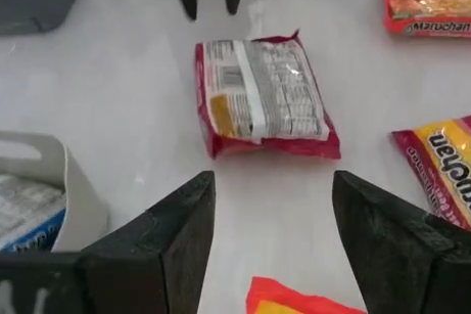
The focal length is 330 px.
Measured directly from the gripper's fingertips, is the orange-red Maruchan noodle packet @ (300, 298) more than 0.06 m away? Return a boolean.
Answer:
True
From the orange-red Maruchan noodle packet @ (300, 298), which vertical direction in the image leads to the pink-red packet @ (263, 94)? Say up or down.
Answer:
Up
